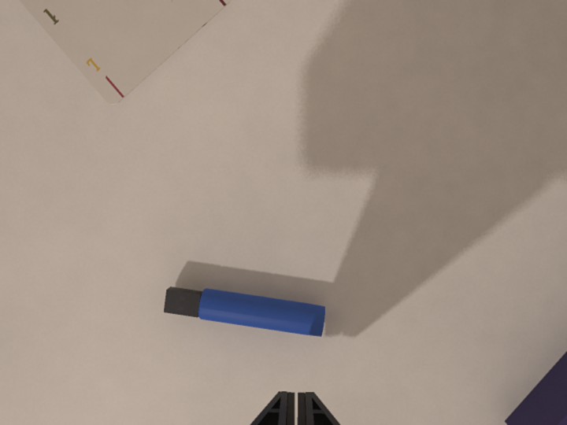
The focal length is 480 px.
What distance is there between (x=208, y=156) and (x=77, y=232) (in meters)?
0.054

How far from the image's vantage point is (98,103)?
168mm

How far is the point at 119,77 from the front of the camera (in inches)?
6.54

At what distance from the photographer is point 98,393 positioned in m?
0.176

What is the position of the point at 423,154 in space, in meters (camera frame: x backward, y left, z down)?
(-0.165, -0.048, -0.020)

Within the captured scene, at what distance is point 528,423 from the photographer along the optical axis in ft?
0.525

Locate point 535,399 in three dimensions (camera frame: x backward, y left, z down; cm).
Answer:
(-16.5, -8.6, 6.4)

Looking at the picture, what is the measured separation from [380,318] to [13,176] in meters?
0.139

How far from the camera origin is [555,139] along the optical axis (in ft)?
0.535

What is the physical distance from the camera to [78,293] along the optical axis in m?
0.173

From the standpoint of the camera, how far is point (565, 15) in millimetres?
160

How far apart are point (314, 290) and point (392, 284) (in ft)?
0.089

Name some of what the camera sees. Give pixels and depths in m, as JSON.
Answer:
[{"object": "plug", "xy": [246, 310], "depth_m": 0.161}]

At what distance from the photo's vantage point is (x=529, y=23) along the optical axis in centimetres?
16.1

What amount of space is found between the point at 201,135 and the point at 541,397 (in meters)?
0.146
